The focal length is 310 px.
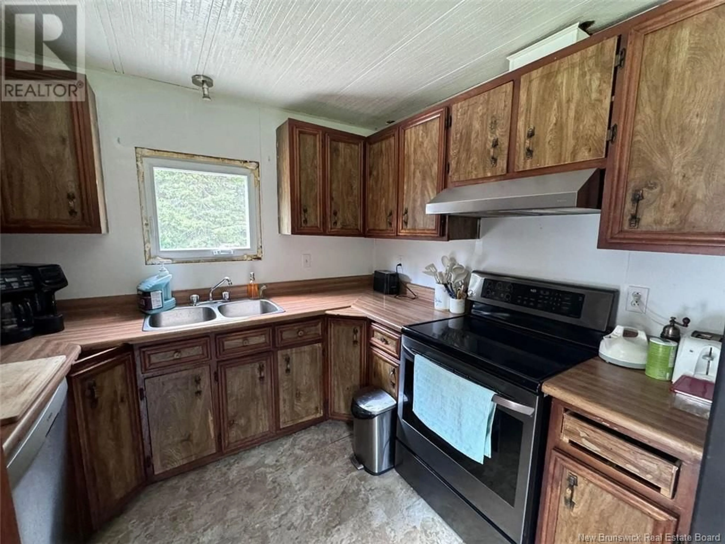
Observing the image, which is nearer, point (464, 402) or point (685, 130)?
point (685, 130)

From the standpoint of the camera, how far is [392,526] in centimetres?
157

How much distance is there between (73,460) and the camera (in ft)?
4.48

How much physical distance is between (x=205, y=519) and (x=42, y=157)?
202cm

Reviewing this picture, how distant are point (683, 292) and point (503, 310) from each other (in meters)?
0.77

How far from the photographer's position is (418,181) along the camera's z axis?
2.06m

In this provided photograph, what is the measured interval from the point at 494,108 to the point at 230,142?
1.81 metres

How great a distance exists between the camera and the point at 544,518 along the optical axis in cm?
118

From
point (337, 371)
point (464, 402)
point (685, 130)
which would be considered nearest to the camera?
point (685, 130)

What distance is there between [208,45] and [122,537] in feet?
7.98

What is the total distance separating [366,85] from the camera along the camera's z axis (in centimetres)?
204

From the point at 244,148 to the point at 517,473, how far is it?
2.56m

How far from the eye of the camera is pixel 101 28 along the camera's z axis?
1.45 meters

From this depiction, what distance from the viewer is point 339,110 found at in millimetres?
2475

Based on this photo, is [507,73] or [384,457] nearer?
[507,73]

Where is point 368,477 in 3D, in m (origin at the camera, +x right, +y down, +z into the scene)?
(0.04, 1.23, 1.87)

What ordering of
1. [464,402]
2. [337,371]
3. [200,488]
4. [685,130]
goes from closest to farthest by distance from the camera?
1. [685,130]
2. [464,402]
3. [200,488]
4. [337,371]

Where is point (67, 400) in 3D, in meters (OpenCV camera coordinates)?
(-1.25, 0.55, 1.32)

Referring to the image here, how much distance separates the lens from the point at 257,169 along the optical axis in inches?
95.7

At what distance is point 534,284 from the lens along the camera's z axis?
175 centimetres

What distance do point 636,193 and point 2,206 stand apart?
2.80 metres

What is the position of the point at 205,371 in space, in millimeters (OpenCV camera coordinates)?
(-918, 578, 1819)
